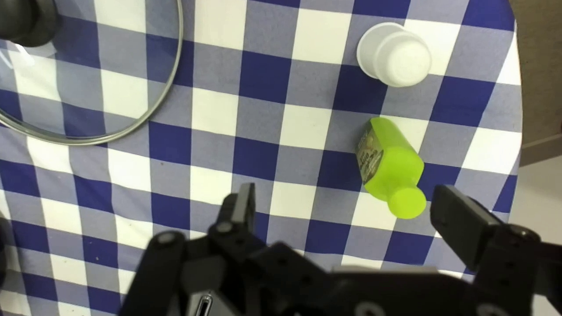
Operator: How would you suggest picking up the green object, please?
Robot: Grip it gently around the middle of its body, so that it doesn't slip or get squeezed too hard.
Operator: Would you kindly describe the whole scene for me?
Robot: A table is covered with a cloth, and a small white plastic item and a green bottle-shaped object lie on its right side. A clear round lid with a metal rim and a dark knob is at the upper left. Dark gripper parts reach in from the bottom of the view.
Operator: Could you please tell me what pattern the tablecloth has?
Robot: A checkered pattern
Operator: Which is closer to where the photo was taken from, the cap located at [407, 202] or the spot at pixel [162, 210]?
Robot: the cap located at [407, 202]
